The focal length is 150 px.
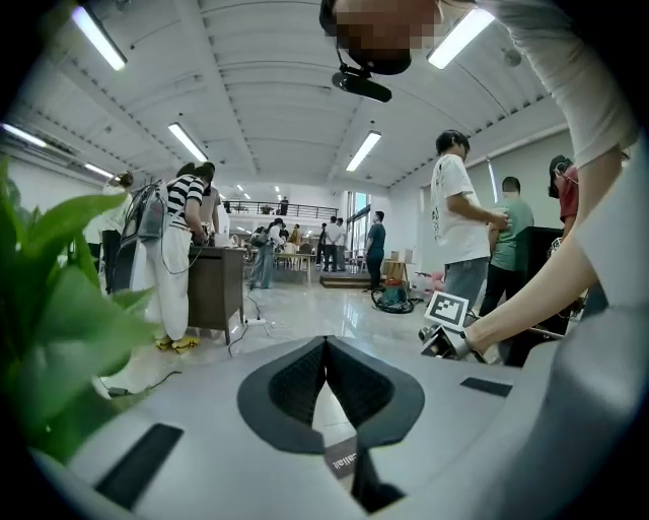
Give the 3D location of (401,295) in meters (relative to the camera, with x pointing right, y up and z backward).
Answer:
(1.239, -0.548, -2.331)

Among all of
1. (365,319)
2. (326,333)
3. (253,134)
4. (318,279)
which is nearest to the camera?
(326,333)

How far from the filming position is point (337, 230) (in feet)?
13.478

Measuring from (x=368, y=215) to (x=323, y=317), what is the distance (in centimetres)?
390.0

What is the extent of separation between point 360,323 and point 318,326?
49.3cm

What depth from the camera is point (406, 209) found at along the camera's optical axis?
141.02 inches

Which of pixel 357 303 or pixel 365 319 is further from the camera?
pixel 357 303

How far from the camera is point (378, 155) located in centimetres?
275.3

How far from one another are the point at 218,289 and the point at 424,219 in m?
3.871

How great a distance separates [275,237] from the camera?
276.7 centimetres

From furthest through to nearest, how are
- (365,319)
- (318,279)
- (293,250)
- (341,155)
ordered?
(318,279) → (293,250) → (341,155) → (365,319)

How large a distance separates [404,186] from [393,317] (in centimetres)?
338.9

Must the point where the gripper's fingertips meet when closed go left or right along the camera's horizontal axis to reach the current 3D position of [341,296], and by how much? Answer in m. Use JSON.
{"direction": "right", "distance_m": 0.300}

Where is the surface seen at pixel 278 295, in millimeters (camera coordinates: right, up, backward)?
(-809, -582, -2569)

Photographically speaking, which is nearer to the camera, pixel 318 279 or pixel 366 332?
pixel 366 332

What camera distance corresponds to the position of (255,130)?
2072 millimetres

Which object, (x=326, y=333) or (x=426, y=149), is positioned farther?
(x=426, y=149)

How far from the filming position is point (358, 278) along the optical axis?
3.791 metres

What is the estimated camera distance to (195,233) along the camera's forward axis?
2.786ft

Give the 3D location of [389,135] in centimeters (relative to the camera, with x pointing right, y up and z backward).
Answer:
(111.9, 217.7, -210.2)

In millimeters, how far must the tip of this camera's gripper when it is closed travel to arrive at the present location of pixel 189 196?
1152

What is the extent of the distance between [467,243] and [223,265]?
57.99 inches

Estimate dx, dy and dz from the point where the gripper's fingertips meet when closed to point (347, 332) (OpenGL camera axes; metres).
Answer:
(0.212, -0.653, -1.328)

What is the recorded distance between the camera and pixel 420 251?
125.03 inches

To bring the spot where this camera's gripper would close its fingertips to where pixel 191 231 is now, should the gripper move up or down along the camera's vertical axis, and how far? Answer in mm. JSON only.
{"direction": "up", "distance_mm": 255}

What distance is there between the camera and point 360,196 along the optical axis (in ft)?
15.830

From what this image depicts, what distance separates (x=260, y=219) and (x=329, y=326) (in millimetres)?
4514
